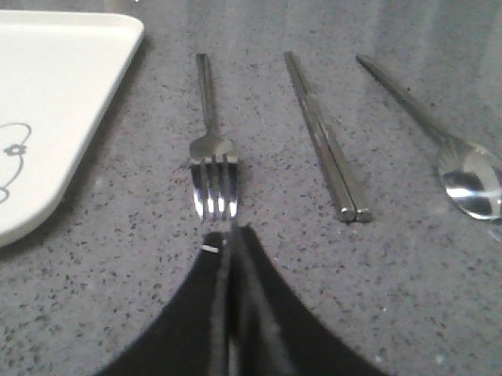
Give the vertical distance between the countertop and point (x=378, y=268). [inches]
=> Around 0.0 inches.
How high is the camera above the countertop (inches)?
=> Around 5.8 inches.
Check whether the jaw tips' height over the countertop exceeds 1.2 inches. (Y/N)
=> Y.
